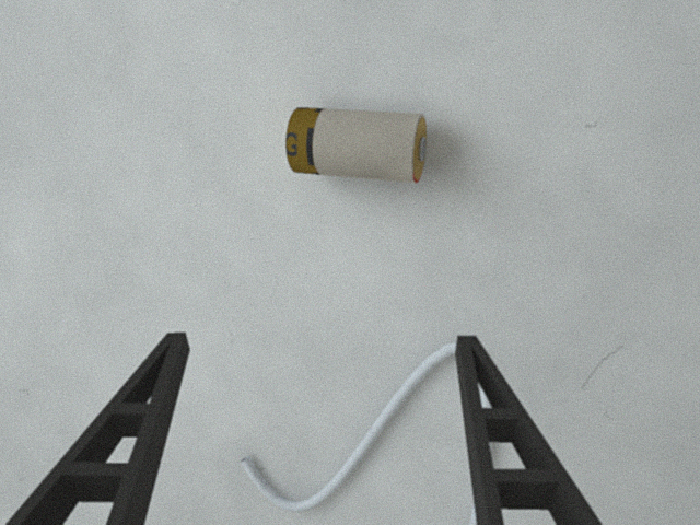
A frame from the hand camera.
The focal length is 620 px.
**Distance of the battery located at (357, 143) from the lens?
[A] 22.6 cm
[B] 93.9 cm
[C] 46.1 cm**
[A] 22.6 cm

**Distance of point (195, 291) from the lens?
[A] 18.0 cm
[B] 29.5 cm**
[B] 29.5 cm

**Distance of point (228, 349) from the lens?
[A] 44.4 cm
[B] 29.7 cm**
[B] 29.7 cm

